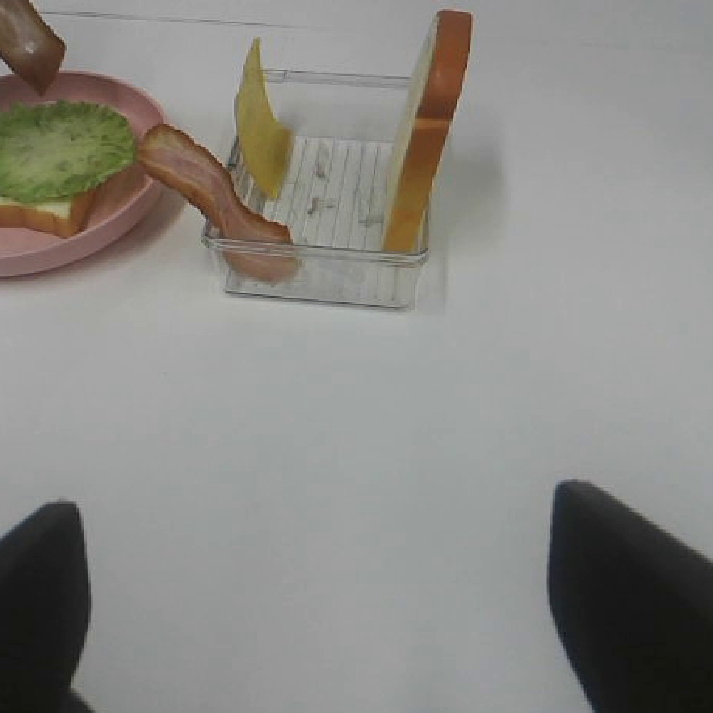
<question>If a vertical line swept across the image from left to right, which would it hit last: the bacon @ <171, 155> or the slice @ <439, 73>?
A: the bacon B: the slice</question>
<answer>B</answer>
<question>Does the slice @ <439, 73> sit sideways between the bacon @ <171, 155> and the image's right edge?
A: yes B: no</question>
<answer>A</answer>
